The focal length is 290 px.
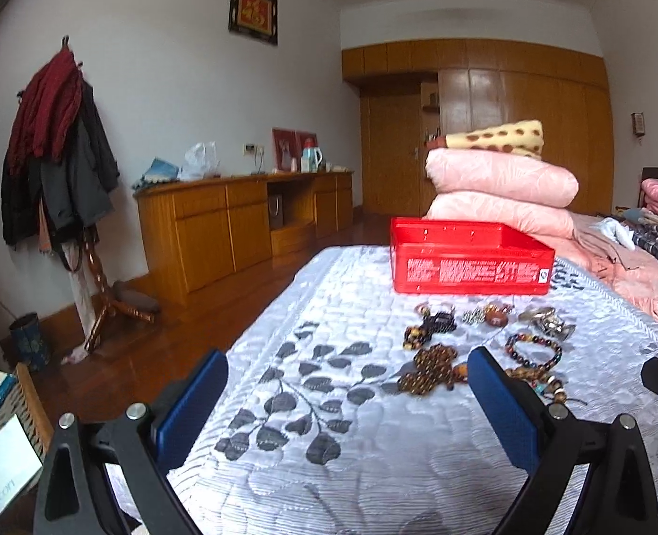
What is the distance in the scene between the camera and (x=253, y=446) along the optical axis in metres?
0.159

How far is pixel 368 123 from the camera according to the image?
4.103 m

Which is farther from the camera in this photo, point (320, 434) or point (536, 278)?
point (536, 278)

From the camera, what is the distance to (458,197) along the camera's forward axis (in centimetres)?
107.6

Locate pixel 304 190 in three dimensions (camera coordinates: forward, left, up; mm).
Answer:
(2507, 219, 675)

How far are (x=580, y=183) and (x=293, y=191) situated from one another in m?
3.307

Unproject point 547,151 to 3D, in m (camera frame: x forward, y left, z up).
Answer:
(2.517, -2.544, 1.393)

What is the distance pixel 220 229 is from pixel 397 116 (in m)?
3.393

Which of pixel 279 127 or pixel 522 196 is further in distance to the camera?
pixel 279 127

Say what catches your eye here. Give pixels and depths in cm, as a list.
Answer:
- quilted cover (347, 457): 15.1 cm

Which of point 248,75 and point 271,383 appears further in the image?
point 248,75

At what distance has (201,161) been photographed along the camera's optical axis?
1.567 m

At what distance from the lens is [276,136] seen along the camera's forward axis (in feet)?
8.642

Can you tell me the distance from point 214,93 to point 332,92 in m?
1.988

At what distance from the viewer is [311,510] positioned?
0.379 ft

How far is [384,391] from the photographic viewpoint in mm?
209

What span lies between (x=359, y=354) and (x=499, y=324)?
0.167 meters

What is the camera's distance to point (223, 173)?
216.6 cm
